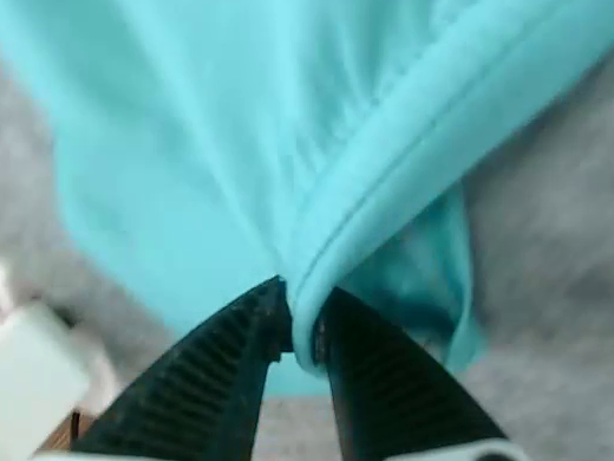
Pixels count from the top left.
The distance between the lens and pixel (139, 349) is 22.1 centimetres.
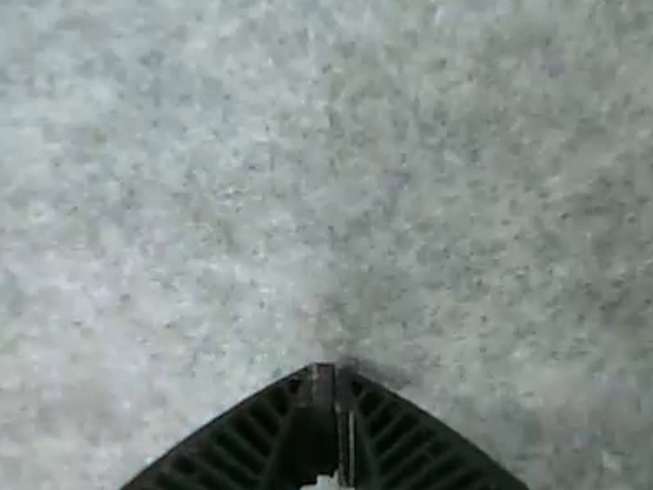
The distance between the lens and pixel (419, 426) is 10.6 centimetres.
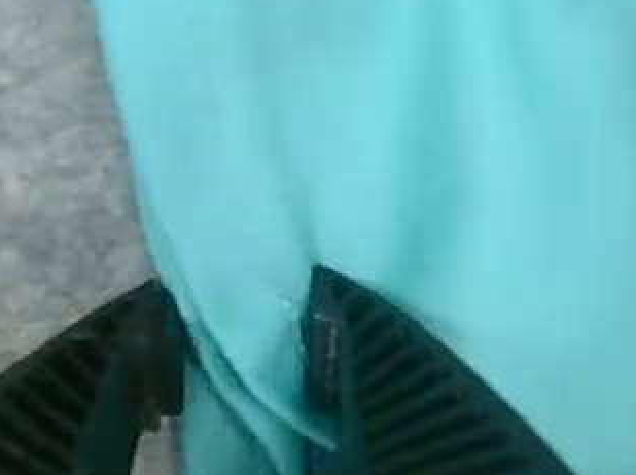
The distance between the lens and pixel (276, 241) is 11.5 centimetres.
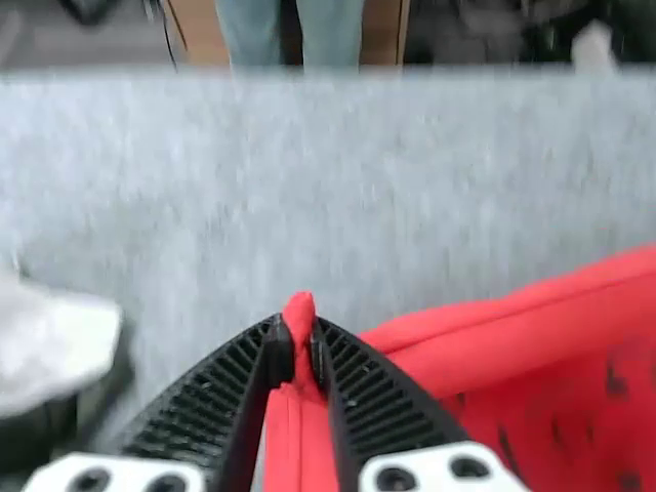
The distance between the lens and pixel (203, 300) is 25.1 centimetres.
